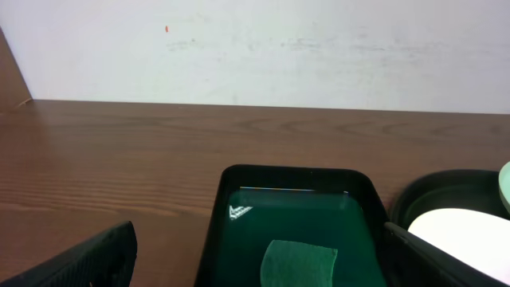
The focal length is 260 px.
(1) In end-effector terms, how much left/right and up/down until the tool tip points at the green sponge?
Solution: It needs 3.8 cm right and 12.9 cm down.
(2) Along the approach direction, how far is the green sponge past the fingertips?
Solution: 9.3 cm or so.
